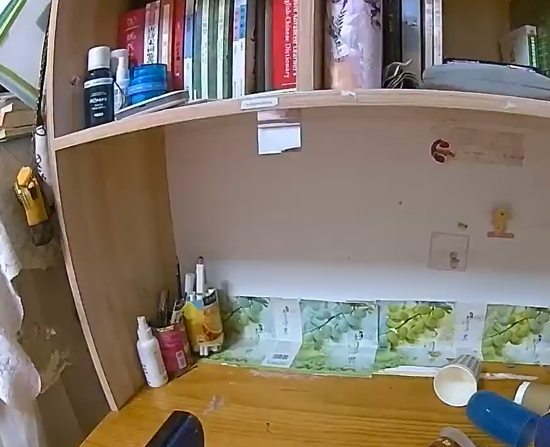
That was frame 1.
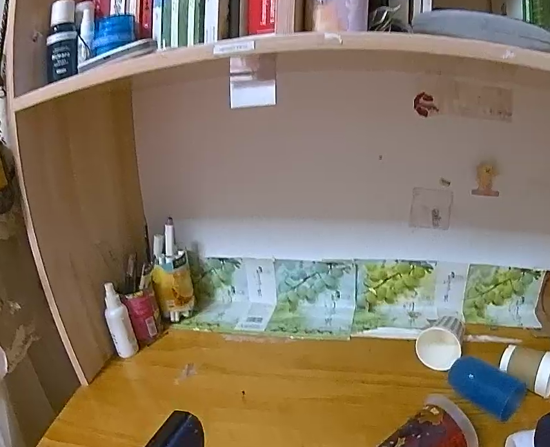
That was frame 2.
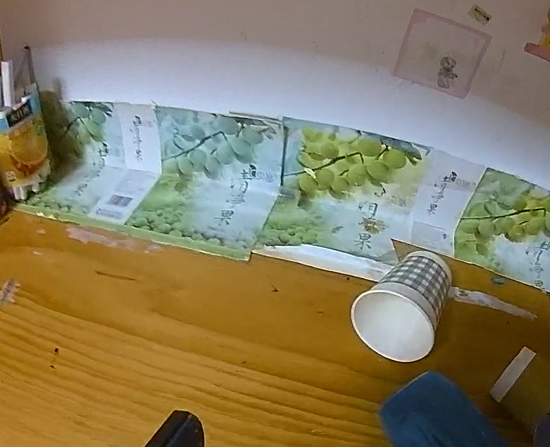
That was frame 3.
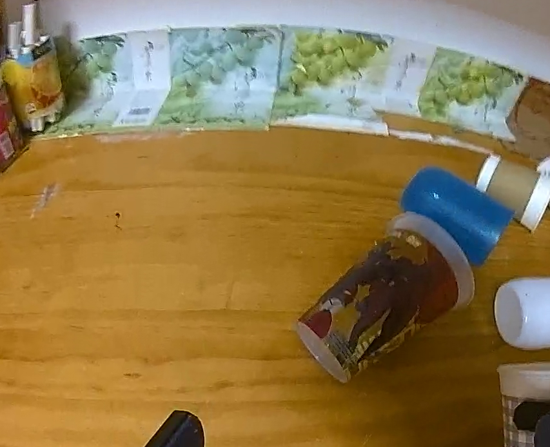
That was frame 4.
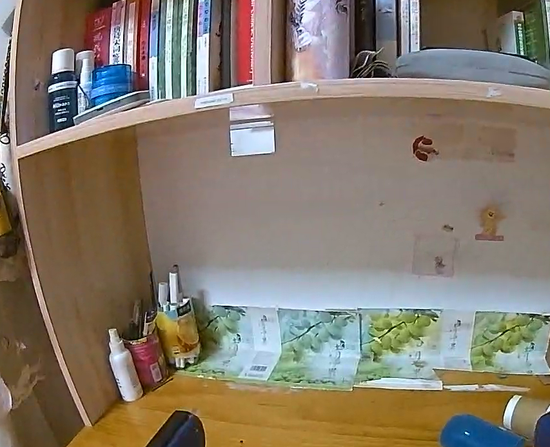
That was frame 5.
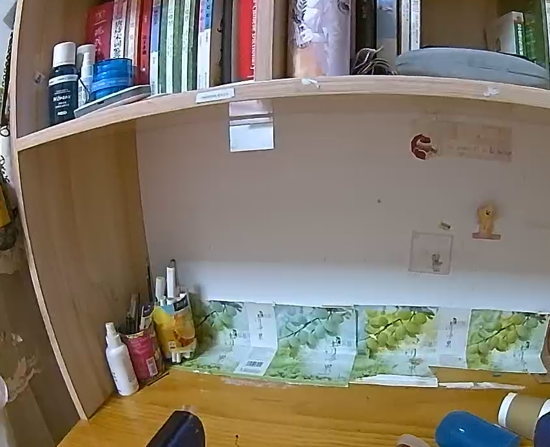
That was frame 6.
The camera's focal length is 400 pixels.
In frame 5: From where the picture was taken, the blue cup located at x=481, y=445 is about 373 millimetres away.
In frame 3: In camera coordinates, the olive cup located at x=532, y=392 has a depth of 239 millimetres.
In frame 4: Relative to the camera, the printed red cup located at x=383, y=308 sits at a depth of 244 millimetres.
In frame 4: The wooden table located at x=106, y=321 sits 305 millimetres from the camera.
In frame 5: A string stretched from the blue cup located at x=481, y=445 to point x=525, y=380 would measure 259 millimetres.
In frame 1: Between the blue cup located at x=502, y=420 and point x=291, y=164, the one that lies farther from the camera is point x=291, y=164.
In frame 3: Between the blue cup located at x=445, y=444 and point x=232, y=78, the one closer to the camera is the blue cup located at x=445, y=444.
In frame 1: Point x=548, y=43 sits 421 millimetres from the camera.
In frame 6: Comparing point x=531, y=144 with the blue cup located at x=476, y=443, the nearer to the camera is the blue cup located at x=476, y=443.
